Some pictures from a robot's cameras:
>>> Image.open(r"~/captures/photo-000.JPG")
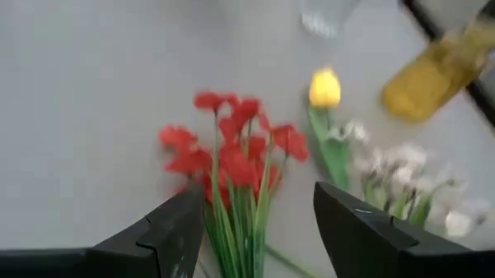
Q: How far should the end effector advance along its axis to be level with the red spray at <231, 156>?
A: Roughly 9.7 centimetres ahead of the tips.
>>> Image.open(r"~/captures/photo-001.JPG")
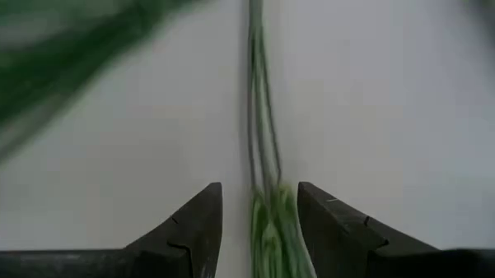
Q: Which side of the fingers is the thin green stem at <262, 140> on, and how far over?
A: 0.4 centimetres right, approximately.
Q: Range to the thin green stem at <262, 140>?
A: 14.3 centimetres, roughly.
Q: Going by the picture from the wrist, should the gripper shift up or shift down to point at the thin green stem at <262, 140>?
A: Head up to aim at the thin green stem at <262, 140>.
